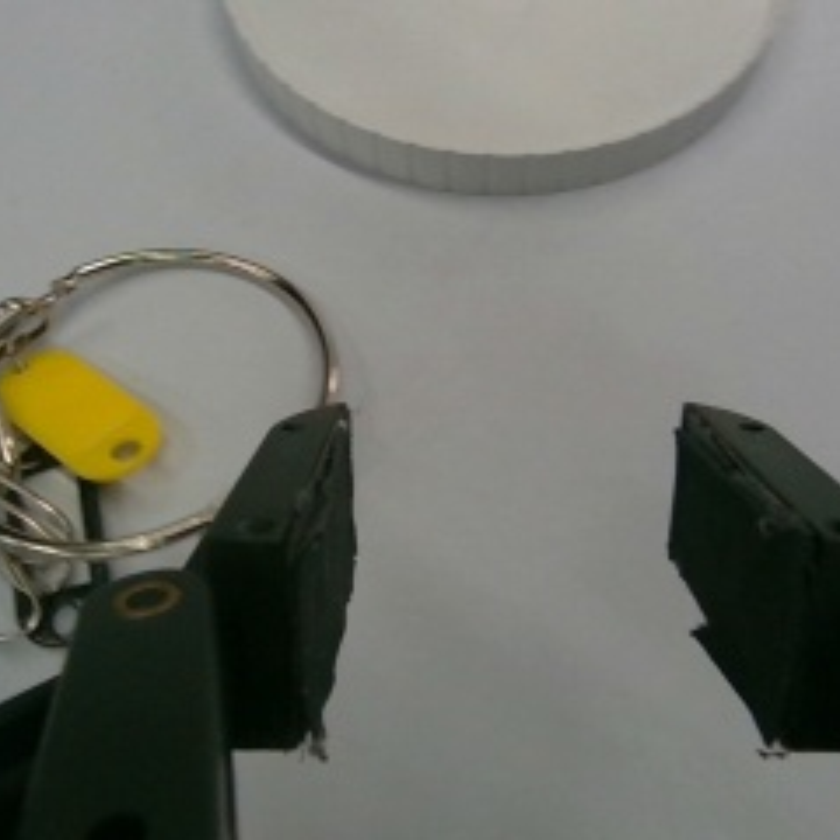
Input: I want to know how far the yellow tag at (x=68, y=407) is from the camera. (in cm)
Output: Somewhere near 17.8 centimetres.
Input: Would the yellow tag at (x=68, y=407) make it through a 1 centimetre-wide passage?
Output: no
